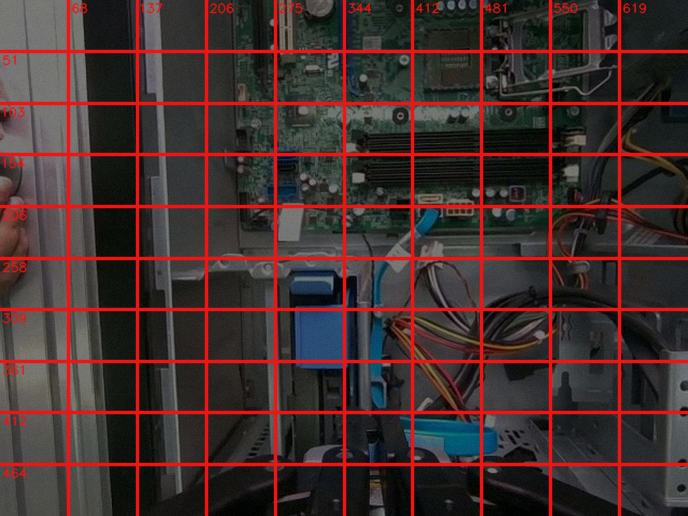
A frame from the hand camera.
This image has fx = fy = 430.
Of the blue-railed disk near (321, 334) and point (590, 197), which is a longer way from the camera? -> point (590, 197)
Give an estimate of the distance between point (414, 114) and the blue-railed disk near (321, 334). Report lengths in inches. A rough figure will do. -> 8
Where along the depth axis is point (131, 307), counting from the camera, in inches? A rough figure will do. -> 7
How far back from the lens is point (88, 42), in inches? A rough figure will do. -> 6
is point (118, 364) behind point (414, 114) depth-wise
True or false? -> False.
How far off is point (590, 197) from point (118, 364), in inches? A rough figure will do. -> 12
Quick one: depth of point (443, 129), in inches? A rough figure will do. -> 12
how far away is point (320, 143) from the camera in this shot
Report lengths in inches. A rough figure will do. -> 12
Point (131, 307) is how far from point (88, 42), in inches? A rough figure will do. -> 4
